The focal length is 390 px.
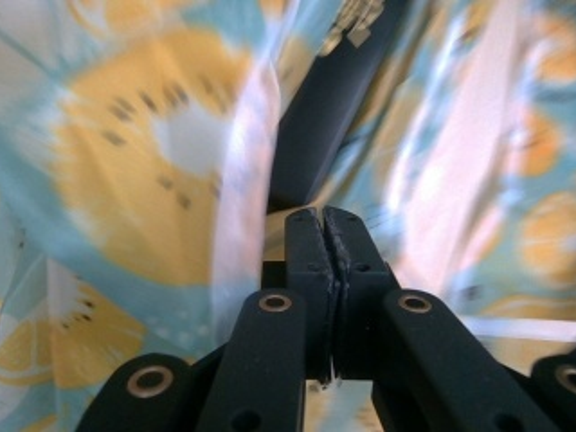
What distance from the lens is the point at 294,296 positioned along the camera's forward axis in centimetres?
7.5

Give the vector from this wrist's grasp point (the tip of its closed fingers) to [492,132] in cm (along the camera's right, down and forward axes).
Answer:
(9.0, -4.8, 7.6)

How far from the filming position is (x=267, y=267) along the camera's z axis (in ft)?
0.316

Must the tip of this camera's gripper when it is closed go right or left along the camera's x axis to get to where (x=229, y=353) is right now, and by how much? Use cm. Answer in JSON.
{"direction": "left", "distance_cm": 1.8}

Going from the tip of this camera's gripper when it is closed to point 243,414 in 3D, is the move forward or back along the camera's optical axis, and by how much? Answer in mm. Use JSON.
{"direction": "back", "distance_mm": 65}

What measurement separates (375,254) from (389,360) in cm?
2.5

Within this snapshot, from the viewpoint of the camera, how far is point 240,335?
0.064m

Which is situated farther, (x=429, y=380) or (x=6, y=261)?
(x=6, y=261)

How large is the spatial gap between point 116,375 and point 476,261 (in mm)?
160

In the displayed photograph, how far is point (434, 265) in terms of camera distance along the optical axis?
0.169 metres

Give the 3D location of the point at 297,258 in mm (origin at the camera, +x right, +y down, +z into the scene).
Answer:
(2, 9, 87)

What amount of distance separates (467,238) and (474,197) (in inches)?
0.79

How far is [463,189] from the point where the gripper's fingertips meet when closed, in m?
0.099

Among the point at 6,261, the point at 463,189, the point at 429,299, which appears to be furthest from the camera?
the point at 463,189

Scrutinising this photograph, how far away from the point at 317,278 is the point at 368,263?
0.012m

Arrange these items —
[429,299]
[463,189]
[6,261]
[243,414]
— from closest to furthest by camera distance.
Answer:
1. [243,414]
2. [429,299]
3. [6,261]
4. [463,189]

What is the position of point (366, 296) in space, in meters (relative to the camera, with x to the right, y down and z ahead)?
(0.016, 0.017, 0.081)

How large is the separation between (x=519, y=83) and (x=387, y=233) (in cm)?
11.3

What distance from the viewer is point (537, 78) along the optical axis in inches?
8.00

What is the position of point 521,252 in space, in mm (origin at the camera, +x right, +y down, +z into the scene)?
(107, 17, 179)

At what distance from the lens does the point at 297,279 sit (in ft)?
0.266

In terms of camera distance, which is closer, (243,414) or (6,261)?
(243,414)

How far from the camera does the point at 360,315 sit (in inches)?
3.19

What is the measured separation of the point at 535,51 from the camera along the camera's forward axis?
0.207 meters

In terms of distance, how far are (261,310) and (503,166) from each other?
163 mm

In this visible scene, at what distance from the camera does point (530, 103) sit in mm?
198
